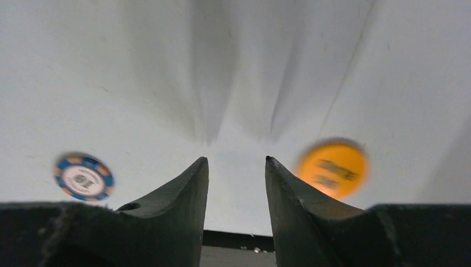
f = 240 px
Q: how much do we shift the wrist sideways to center the fingers on the blurred orange button near (332, 167)
A: The left/right displacement of the blurred orange button near (332, 167) relative to the tool tip is 2.7 inches to the right.
Q: remaining gripper advance to the blurred orange button near (332, 167)?
A: Looking down the gripper's axis, the fingertips are behind the blurred orange button near (332, 167) by 0.3 inches.
